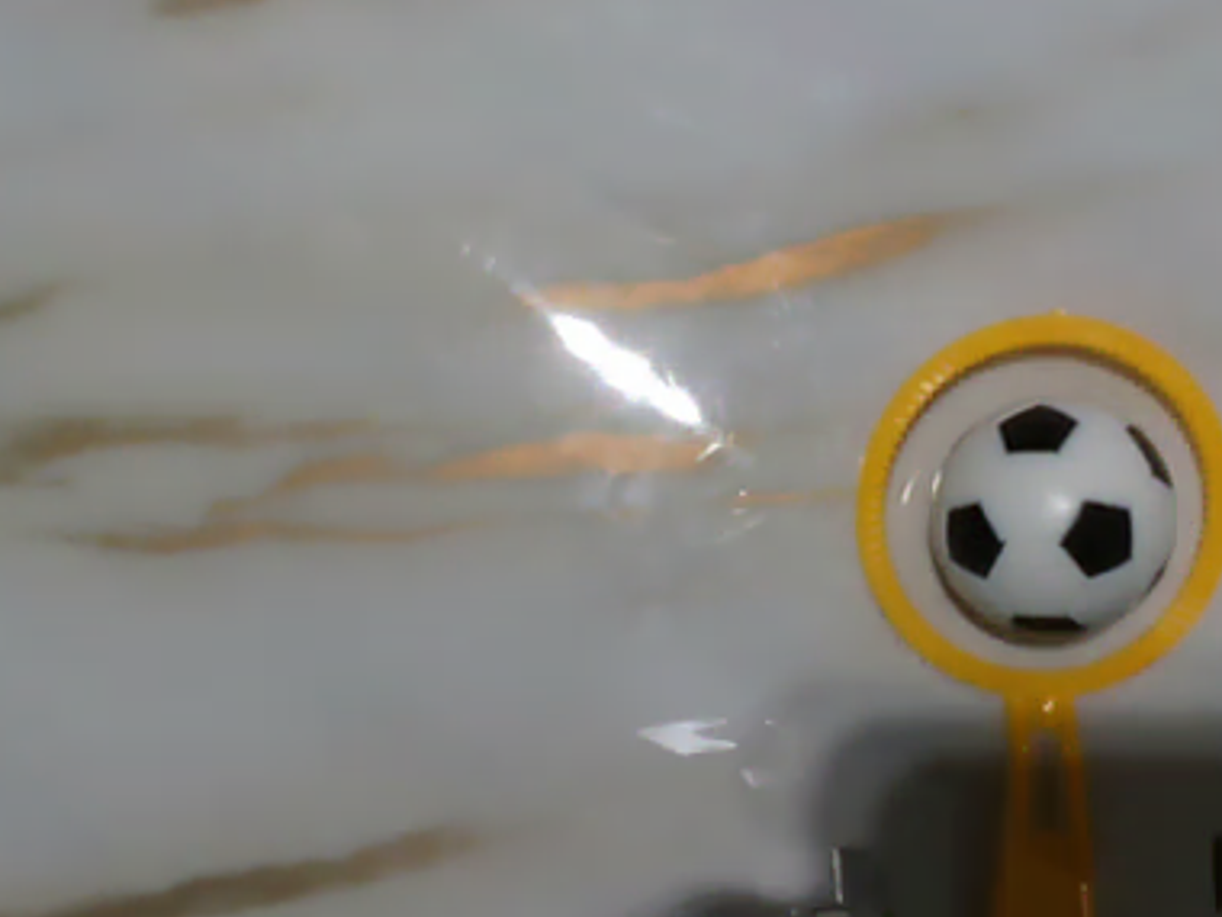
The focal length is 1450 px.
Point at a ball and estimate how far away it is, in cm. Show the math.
Location: (1053, 522)
Edges: (934, 522), (1175, 522)
Size in the image = 1175 − 934 = 241 px
Real size ≈ 3.3 cm
Depth = focal length × real size ÷ size in the image = 1450 × 3.3 ÷ 241 = 19.9 cm
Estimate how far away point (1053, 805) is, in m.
0.230
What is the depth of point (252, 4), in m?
0.226
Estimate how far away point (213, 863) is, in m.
0.226
